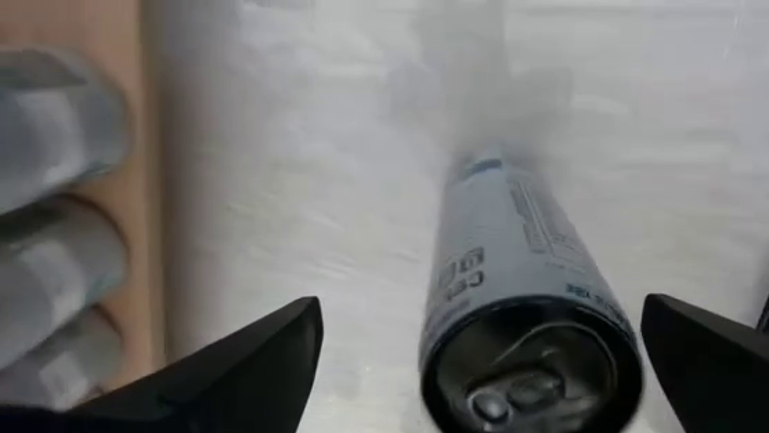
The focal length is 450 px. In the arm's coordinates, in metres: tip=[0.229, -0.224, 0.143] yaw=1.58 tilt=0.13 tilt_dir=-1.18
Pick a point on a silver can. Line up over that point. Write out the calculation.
Silver can: at (62, 249)
Spot straight below the gripper: (483, 326)
Offset right in the image ≈ -0.182 m
Offset up in the image ≈ -0.014 m, ignoring height (the point only appears above the landing spot because of the viewpoint)
Image right, in the arm's axes = (cos(yaw), sin(yaw)) = (cos(1.58), sin(1.58)) = (-0.009, 1.000)
Image up, in the arm's axes = (-sin(yaw), cos(yaw)) = (-1.000, -0.009)
Move = offset right × image right + offset up × image up = -0.182 × (-0.009, 1.000) + (-0.014) × (-1.000, -0.009) = (0.016, -0.182) m
Goal = tip + move = (0.229, -0.224) + (0.016, -0.182) = (0.245, -0.406) m
Length of the move = √(0.016² + (-0.182)²) = 0.183 m
Lined up to begin with (within 0.02 m)? 0.183 ≥ 0.02, so no
